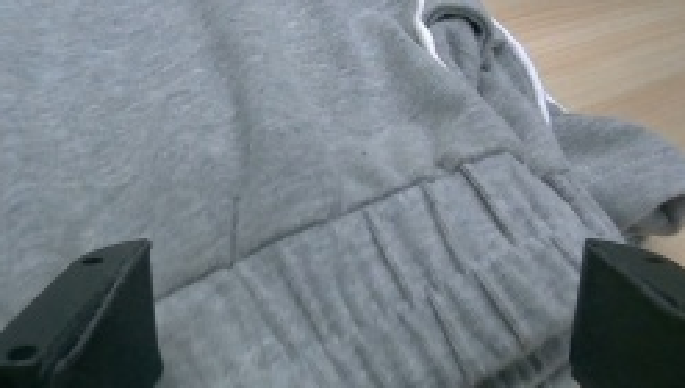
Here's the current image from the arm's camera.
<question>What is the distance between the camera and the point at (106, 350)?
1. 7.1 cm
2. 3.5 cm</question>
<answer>1. 7.1 cm</answer>
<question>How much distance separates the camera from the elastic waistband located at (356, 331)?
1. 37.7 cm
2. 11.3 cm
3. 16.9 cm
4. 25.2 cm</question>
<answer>2. 11.3 cm</answer>
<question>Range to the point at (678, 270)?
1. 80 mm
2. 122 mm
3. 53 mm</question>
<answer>1. 80 mm</answer>
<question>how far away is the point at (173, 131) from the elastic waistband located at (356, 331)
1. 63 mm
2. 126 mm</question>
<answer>1. 63 mm</answer>
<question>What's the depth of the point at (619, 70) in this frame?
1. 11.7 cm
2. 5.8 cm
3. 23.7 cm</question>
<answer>3. 23.7 cm</answer>
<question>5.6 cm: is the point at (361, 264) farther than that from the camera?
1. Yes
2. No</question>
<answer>1. Yes</answer>
